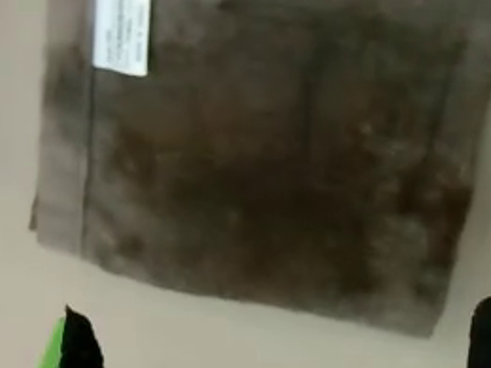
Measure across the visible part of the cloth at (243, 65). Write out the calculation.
Actual size ≈ 16.0 cm
Endpoints: (48, 29), (488, 112)
Apparent size = √((488 - 48)² + (112 - 29)²) = 448 px
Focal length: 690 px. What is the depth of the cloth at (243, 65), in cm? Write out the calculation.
Depth = focal length × actual size / apparent size = 690 × 16.0 / 448 = 24.6 cm
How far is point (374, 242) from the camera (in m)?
0.236
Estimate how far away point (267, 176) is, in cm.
24.1
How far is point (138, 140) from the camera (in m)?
0.251
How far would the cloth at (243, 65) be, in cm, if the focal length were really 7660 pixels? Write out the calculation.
Depth = focal length × actual size / apparent size = 7660 × 16.0 / 448 = 273.6 cm
